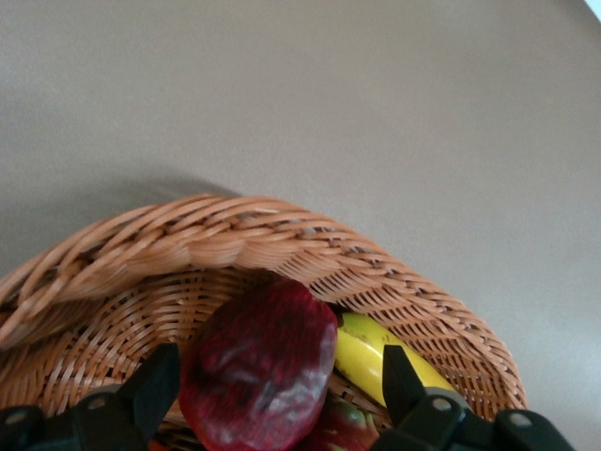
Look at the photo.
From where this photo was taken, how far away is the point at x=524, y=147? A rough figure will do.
About 30 cm.

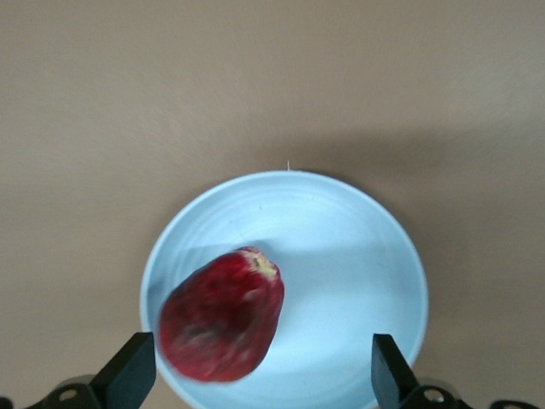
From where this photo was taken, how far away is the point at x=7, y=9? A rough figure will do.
About 25 cm.

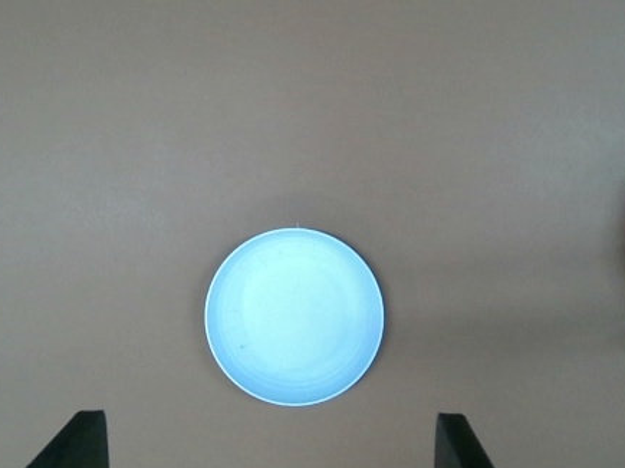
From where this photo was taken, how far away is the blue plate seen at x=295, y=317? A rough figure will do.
About 63 cm.

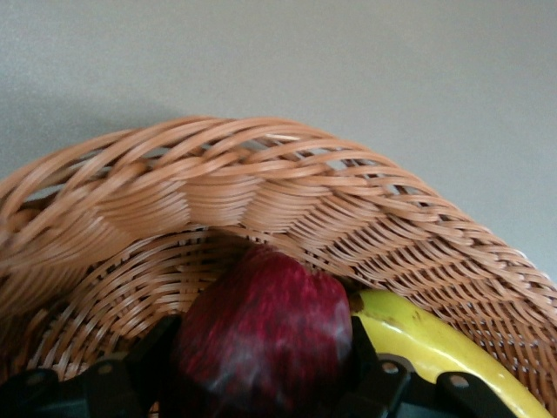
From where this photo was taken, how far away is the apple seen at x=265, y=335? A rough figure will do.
About 11 cm.

